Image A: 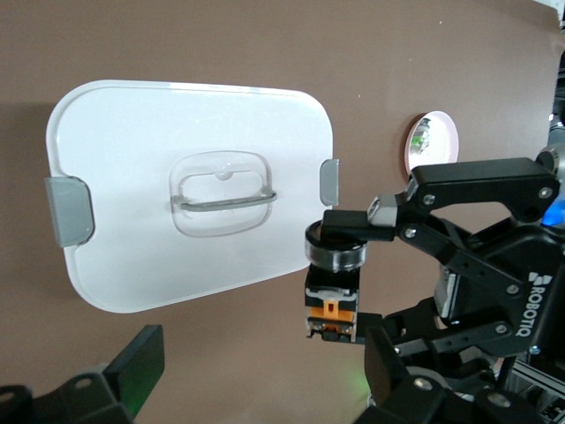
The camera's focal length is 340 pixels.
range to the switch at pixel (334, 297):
179 mm
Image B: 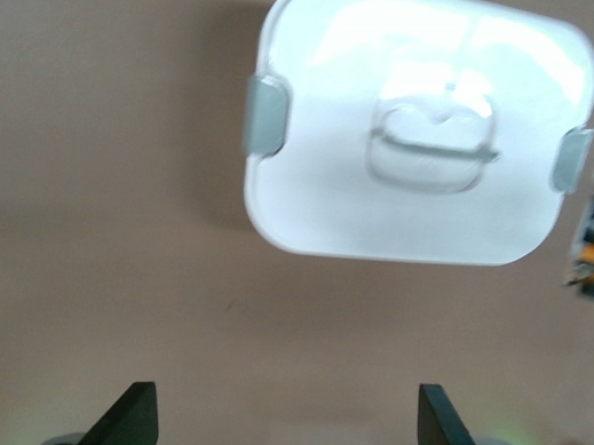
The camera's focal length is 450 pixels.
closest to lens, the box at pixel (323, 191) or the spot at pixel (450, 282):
The box at pixel (323, 191)
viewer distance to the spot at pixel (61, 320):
550 mm
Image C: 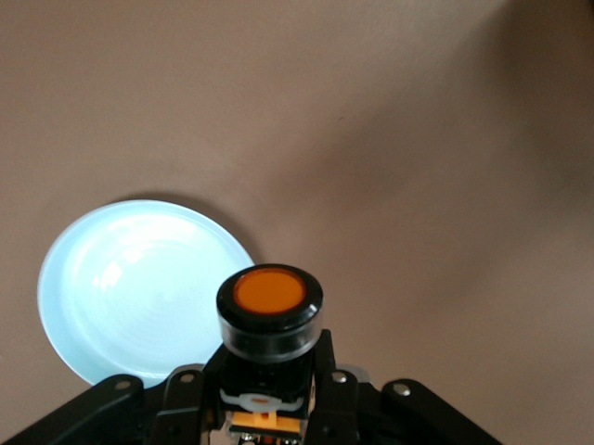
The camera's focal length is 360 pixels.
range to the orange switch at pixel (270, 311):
116 mm
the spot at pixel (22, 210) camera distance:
292 mm
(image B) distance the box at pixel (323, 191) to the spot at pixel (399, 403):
445 mm
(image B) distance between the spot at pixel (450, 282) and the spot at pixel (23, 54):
589 mm
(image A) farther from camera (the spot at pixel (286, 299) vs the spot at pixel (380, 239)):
The spot at pixel (286, 299)
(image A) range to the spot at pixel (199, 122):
364 mm
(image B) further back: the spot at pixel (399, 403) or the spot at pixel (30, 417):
The spot at pixel (399, 403)
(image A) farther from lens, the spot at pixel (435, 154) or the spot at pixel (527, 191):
The spot at pixel (435, 154)
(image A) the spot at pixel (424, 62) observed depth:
748 mm
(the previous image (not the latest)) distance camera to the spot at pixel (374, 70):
378 mm
